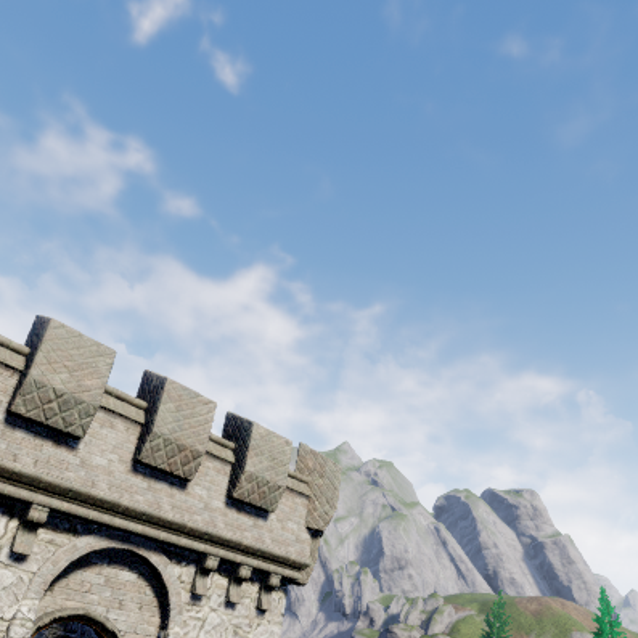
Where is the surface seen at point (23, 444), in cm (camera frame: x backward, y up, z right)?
(-815, -220, -516)

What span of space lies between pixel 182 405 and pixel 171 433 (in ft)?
2.17

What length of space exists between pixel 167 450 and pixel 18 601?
147 inches

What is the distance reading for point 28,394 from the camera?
814cm

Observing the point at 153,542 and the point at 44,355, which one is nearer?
the point at 44,355

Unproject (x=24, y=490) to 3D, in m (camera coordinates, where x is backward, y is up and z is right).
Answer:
(-8.01, -3.00, -5.11)

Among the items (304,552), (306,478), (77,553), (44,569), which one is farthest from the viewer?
(306,478)

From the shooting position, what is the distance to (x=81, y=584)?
886 centimetres

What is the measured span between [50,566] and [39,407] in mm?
2915

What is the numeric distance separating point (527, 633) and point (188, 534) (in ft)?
286

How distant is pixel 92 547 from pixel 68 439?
7.07 ft

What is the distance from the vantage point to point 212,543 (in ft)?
34.6

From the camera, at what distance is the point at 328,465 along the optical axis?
1363 cm

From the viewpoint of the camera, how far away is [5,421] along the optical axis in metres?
8.06

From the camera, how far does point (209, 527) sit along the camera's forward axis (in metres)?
10.5

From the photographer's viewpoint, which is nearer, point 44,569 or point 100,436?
point 44,569

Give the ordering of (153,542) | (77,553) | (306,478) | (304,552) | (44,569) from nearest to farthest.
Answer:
(44,569) → (77,553) → (153,542) → (304,552) → (306,478)

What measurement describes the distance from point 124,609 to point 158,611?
30.7 inches

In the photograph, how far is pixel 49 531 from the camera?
27.6 feet

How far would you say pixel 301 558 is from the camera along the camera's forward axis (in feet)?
40.1

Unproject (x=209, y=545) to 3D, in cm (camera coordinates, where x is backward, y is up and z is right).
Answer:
(-1051, -505, -242)

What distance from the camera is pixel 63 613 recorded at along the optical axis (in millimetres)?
8357

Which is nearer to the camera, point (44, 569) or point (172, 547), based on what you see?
point (44, 569)
